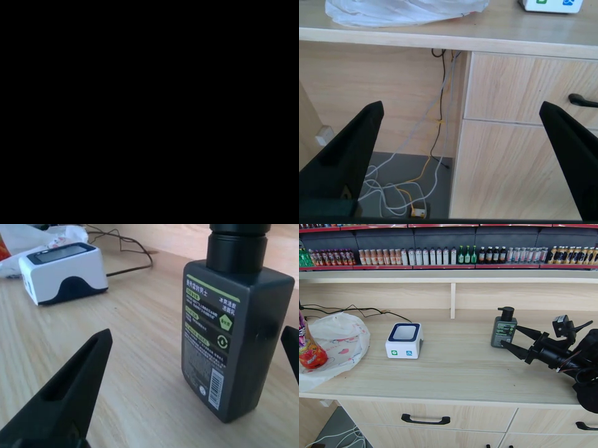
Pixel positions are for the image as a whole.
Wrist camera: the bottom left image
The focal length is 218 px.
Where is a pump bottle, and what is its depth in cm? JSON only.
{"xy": [235, 338], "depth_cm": 11.7}
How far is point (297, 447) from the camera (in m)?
0.140
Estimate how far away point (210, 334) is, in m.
0.134
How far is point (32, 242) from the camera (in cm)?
58.8
